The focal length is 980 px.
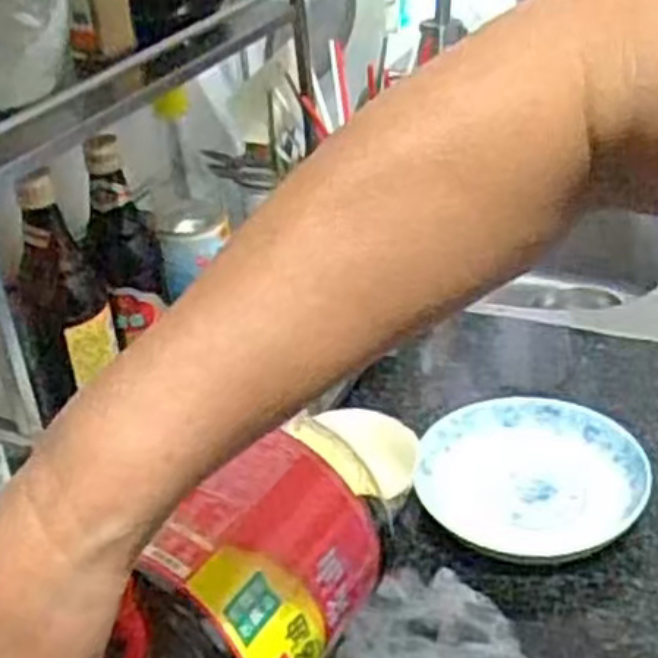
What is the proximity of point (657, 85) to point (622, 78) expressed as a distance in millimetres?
11

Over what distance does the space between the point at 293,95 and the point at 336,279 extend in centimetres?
62.6

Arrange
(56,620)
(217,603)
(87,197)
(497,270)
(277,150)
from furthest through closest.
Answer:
(277,150), (87,197), (217,603), (497,270), (56,620)

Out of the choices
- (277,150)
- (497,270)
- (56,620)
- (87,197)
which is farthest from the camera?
(277,150)

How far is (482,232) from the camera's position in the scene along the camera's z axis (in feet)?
1.002

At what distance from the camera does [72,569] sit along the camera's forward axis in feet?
0.908

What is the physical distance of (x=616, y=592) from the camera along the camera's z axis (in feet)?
2.265

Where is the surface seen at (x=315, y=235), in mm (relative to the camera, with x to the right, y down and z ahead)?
(-4, -29, 295)

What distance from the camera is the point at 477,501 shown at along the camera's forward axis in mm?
755

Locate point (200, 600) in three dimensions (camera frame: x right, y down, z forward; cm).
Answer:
(-4.8, 10.1, 37.7)

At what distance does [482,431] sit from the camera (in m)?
0.823

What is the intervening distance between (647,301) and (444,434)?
294 millimetres

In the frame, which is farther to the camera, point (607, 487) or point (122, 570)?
point (607, 487)

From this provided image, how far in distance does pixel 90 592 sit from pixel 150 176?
0.702 meters

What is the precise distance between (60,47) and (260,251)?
0.388 m

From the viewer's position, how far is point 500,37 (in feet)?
1.032

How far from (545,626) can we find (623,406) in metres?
0.260

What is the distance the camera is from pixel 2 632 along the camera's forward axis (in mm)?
277

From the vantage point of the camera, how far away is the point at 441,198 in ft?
0.985

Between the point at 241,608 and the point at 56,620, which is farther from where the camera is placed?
the point at 241,608

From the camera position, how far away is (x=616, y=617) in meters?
0.672

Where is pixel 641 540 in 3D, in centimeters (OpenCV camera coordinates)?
(22.8, 15.3, 72.5)

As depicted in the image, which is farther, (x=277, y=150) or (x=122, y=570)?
(x=277, y=150)
